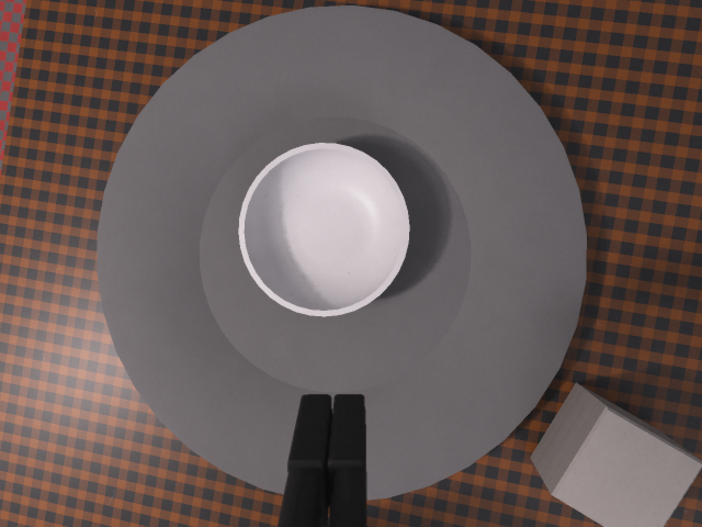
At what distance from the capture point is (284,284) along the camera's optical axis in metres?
0.28

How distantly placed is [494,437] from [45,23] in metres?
0.35

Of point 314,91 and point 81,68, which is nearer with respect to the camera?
point 314,91

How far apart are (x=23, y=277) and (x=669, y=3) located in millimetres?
393

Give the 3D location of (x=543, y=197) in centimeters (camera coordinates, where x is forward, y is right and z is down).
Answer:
(26.9, 9.8, -3.4)

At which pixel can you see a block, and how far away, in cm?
(612, 463), 23.3 cm

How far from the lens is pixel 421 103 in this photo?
0.28 metres

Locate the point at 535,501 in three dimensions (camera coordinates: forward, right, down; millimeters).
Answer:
(283, 99, 127)

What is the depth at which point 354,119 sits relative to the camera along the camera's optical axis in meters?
0.29

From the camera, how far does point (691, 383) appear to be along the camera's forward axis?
27.3 cm

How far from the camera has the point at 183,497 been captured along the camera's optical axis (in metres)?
0.31

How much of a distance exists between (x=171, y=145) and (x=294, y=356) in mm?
136

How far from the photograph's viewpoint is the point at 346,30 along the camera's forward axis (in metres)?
0.28

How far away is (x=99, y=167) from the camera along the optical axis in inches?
12.33

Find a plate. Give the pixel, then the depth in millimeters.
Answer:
(450, 292), 284 millimeters

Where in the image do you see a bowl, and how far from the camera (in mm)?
(324, 230), 288 mm

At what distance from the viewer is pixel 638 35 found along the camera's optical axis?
0.901 feet

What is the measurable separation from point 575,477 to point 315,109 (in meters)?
0.22

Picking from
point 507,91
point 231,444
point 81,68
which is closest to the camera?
point 507,91
